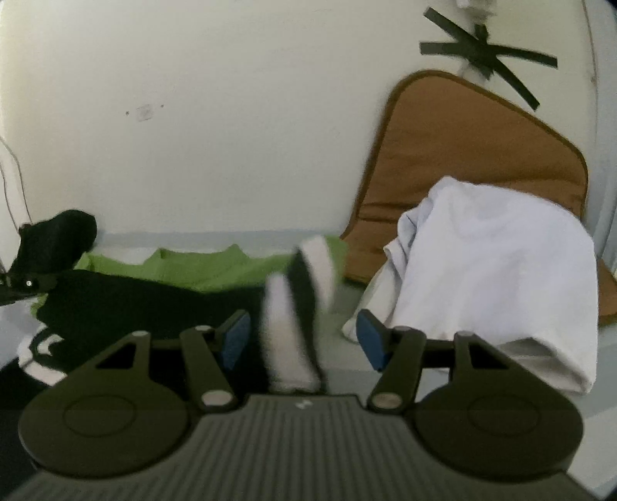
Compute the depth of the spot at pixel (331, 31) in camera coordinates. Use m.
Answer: About 0.277m.
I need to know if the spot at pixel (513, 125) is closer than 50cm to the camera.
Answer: Yes.
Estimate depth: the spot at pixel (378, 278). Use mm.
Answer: About 235mm.
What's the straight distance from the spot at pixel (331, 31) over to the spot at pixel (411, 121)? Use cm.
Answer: About 15.3cm.
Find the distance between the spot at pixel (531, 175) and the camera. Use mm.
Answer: About 256mm.
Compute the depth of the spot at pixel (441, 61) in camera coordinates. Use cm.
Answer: About 25.4cm.
